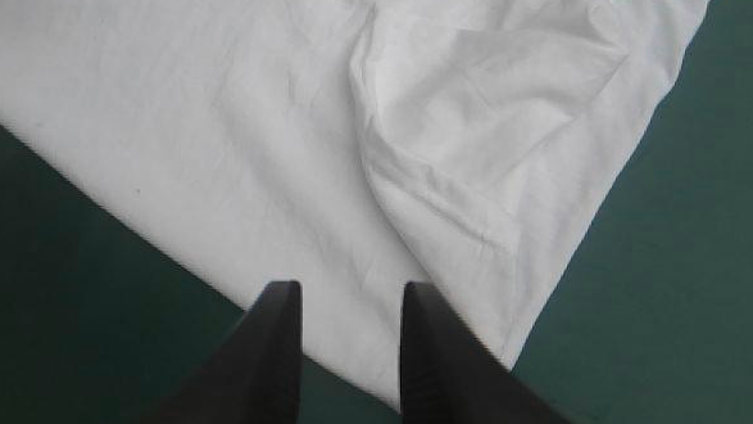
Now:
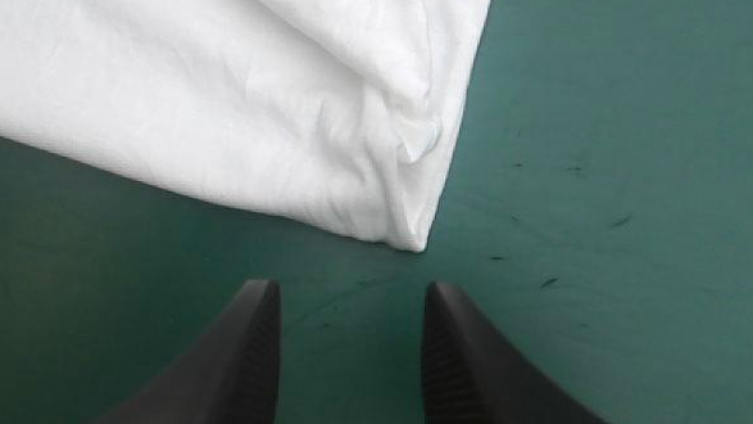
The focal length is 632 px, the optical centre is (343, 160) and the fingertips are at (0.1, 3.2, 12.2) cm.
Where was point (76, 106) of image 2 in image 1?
[233, 254]
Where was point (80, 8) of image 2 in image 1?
[250, 172]
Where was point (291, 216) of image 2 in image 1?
[377, 398]
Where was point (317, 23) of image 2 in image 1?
[433, 265]
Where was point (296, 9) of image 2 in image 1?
[419, 246]
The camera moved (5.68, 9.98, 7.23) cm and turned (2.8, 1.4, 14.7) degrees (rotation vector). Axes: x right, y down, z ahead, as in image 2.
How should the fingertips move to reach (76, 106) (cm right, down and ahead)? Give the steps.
In image 1: (233, 254)
Lens distortion: small
With the camera's turn undone = (233, 254) rotated by (-2.8, -1.4, -14.7) degrees = (248, 313)
Shift in y = 313 - 106 = 207 px
Pixels from centre = 313 - 160 = 153 px
Depth = (focal length · move down - pixels from centre · move ahead) / shift = (632 · 9.98 - 153 · 7.23) / 207 = (6307.36 - 1106.19) / 207 = 5201.17 / 207 = 25.1 cm
Right of the camera = (x - centre x) · depth / focal length = (76 - 343) · 25.1 / 632 = -10.6 cm
Down from the camera = (y - centre y) · depth / focal length = (106 - 160) · 25.1 / 632 = -2.1 cm
From the fingertips = (right, down, depth) - fingertips = (-10.6, -2.1, 25.1) - (0.1, 3.2, 12.2) = (-10.7, -5.3, 12.9) cm
Between the fingers? no
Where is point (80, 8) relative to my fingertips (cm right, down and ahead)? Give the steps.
In image 1: (250, 172)
Lens distortion: small
With the camera's turn undone = (250, 172) rotated by (-2.8, -1.4, -14.7) degrees = (244, 228)
Shift in y = 228 - 8 = 220 px
Pixels from centre = 228 - 160 = 68 px
Depth = (focal length · move down - pixels from centre · move ahead) / shift = (632 · 9.98 - 68 · 7.23) / 220 = (6307.36 - 491.64) / 220 = 5815.72 / 220 = 26.4 cm
Right of the camera = (x - centre x) · depth / focal length = (80 - 343) · 26.4 / 632 = -11.0 cm
Down from the camera = (y - centre y) · depth / focal length = (8 - 160) · 26.4 / 632 = -6.3 cm
From the fingertips = (right, down, depth) - fingertips = (-11.0, -6.3, 26.4) - (0.1, 3.2, 12.2) = (-11.1, -9.5, 14.2) cm
Between the fingers? no
